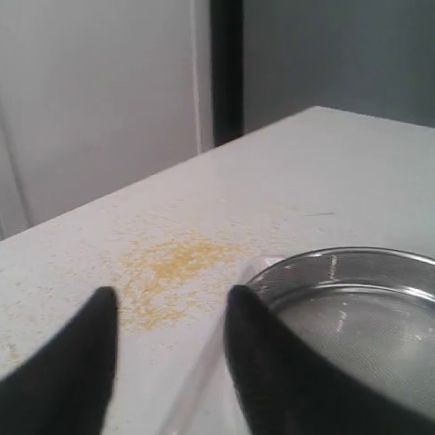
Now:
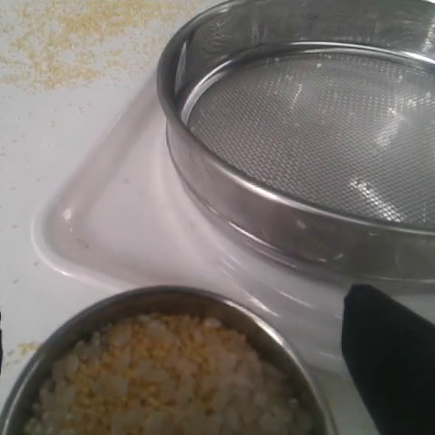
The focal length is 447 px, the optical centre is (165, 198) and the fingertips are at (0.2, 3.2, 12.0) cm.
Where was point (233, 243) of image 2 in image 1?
out of view
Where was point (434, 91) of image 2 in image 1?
[434, 326]
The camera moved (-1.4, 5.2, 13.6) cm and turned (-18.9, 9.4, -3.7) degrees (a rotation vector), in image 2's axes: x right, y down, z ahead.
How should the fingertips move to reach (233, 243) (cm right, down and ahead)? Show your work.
In image 1: out of view, so can't triangulate
Depth by eye ≈ 21.4 cm
Right of the camera = (x − centre x) × depth ÷ focal length = (233 − 165) × 21.4 ÷ 447 = 3.3 cm
Down from the camera = (y − centre y) × depth ÷ focal length = (243 − 198) × 21.4 ÷ 447 = 2.2 cm
From the fingertips = (right, down, depth) − fingertips = (3.3, 2.2, 21.4) − (0.2, 3.2, 12.0) = (3.1, -1.0, 9.4) cm
If I closed now, would that point be between the fingertips? no
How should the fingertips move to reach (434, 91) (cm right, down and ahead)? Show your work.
In image 1: (434, 326)
Lens distortion: small
Without the rotation = (434, 326) rotated by (18.9, -9.4, 3.7) degrees = (331, 184)
Shift in x = 331 − 434 = -103 px
Pixels from centre = 331 − 165 = 166 px
Depth = (focal length × move right − pixels from centre × move ahead) ÷ shift = (447 × (-1.4) − 166 × 13.6) ÷ (-103) = (-625.8 − 2257.6) ÷ (-103) = -2883.4 ÷ (-103) = 28.0 cm
Right of the camera ≈ 16.5 cm
Down from the camera ≈ -6.6 cm
From the fingertips = (right, down, depth) − fingertips = (16.5, -6.6, 28.0) − (0.2, 3.2, 12.0) = (16.3, -9.8, 16.0) cm
If I closed now, would that point be between the fingertips? no
